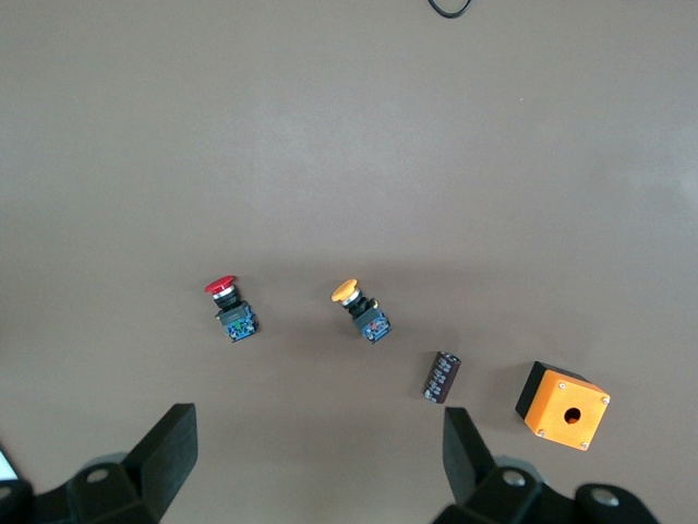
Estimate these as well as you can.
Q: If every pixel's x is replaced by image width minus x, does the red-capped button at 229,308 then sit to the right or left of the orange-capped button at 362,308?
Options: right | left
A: right
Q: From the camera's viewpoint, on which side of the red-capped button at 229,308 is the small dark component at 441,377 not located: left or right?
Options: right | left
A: left
